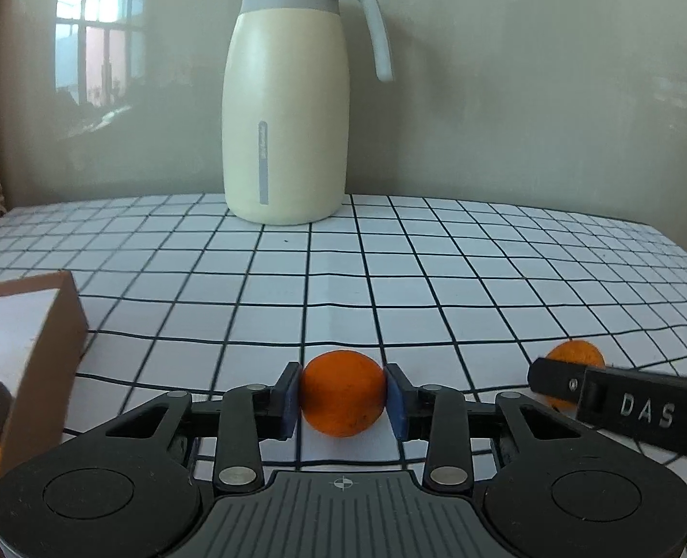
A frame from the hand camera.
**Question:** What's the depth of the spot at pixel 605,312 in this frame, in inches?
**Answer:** The depth is 9.9 in.

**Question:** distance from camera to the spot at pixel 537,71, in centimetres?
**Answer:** 39.2 cm.

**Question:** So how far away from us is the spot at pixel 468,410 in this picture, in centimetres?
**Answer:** It's 9.1 cm away.

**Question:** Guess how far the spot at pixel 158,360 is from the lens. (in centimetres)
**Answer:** The spot at pixel 158,360 sits about 18.8 cm away.

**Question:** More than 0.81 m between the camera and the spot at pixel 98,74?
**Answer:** Nope

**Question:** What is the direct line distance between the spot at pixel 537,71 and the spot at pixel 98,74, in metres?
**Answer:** I'd say 0.622 m.

